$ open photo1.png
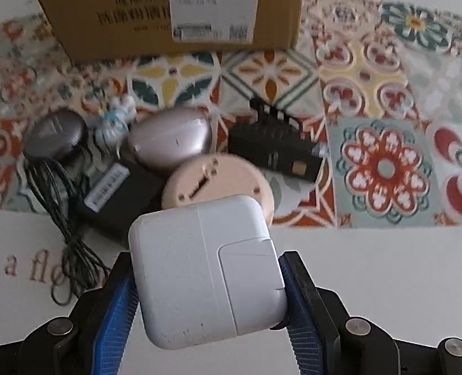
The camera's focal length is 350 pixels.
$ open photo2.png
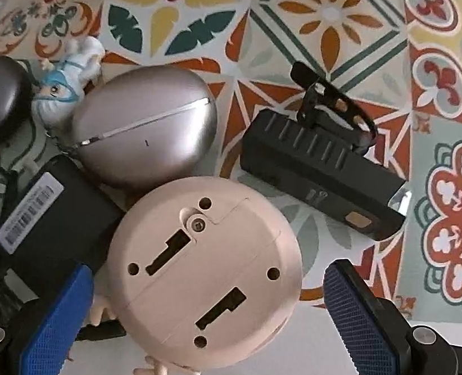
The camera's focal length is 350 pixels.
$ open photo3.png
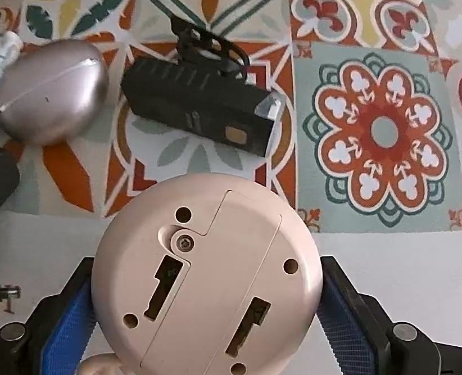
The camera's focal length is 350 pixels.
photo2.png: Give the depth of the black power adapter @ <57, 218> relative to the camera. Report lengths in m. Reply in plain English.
The depth of the black power adapter @ <57, 218> is 0.128 meters.
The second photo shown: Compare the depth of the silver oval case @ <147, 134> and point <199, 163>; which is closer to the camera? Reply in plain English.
Between the silver oval case @ <147, 134> and point <199, 163>, the one closer to the camera is the silver oval case @ <147, 134>.
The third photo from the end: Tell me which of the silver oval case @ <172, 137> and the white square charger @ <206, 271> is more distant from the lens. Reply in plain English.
Checking the silver oval case @ <172, 137> against the white square charger @ <206, 271>, the farther from the camera turns out to be the silver oval case.
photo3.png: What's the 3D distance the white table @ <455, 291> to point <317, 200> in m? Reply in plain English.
distance from the white table @ <455, 291> to point <317, 200> is roughly 0.091 meters
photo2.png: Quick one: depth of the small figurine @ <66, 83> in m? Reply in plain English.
The depth of the small figurine @ <66, 83> is 0.148 meters.
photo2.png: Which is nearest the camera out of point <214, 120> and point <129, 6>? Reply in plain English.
The nearer to the camera, of point <214, 120> and point <129, 6>, is point <214, 120>.
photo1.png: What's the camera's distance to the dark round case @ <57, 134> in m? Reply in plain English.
Along the camera's viewing axis, the dark round case @ <57, 134> is 0.257 meters out.
